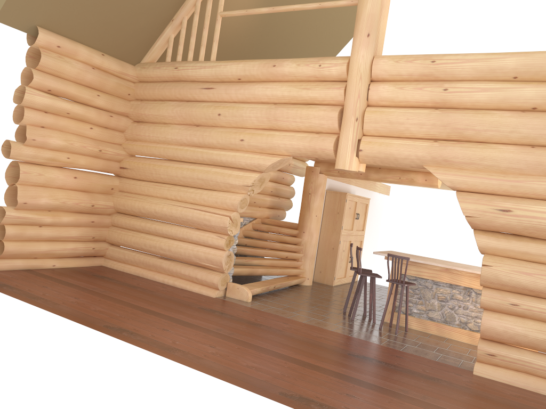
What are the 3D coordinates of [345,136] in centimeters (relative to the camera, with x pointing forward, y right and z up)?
(758, 116, 110)

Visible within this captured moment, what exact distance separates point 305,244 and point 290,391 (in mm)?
6764

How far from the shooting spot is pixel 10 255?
8470 millimetres

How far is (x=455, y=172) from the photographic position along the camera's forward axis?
22.4ft

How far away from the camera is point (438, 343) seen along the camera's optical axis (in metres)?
7.80

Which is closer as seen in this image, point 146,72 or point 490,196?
point 490,196

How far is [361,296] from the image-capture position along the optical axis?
1117 cm

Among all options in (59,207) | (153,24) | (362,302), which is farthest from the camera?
(362,302)

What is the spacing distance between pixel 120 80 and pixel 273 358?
22.7 ft

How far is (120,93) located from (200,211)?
10.7 ft

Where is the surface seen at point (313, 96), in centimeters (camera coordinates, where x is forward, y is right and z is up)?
(809, 69, 186)

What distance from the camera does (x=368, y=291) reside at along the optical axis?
12.1 metres

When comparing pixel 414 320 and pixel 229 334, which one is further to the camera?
pixel 414 320

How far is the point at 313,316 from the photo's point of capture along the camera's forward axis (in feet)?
27.7

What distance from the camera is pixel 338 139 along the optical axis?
7849mm

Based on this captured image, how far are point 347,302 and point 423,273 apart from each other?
1.55 meters

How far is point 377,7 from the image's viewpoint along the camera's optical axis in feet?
24.8

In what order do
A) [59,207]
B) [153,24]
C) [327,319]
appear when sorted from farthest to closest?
[153,24], [59,207], [327,319]

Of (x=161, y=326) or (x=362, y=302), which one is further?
(x=362, y=302)

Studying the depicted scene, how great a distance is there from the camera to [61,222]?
30.3ft

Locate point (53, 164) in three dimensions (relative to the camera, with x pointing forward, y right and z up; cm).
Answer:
(906, -422, 76)

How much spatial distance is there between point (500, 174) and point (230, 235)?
4.68 m

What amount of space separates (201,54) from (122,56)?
1.75m
